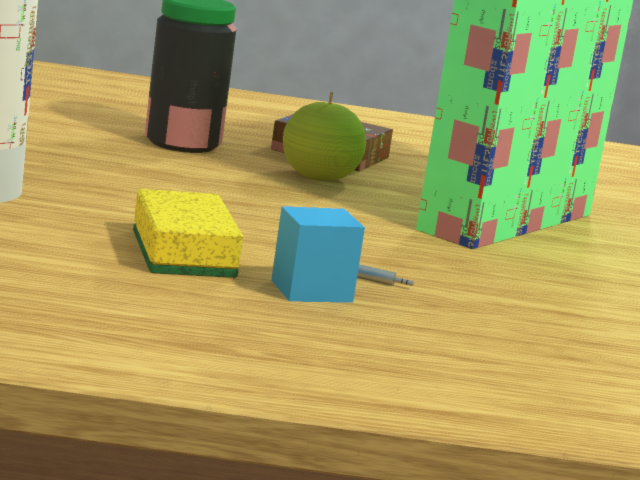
[request] With the sponge at (187, 234) as zero, what's the depth of the jar at (191, 75)? Answer in centimeters.
[reply] It's 28.9 centimeters farther away.
[request] What is the depth value of the spot at (239, 41)? Answer in centimeters.
[reply] 436.5 centimeters from the camera.
[request] Depth of the block at (317, 254) from the viewer? Answer in centimeters.
[reply] Its depth is about 99.0 centimeters.
[request] Find the distance between the plug at (381, 276) and the camera. Answer in centimeters.
[reply] About 105.2 centimeters.
[request] the spot at (477, 202) further from lens than the spot at (440, 29)
Yes or no?
[reply] no
[request] Which is closer to the camera if you compare the spot at (311, 265) and the spot at (273, 216)?
[reply] Going with the spot at (311, 265).
[request] Figure out whether the spot at (344, 127) or the spot at (271, 82) is nearer the camera.
[reply] That would be the spot at (344, 127).
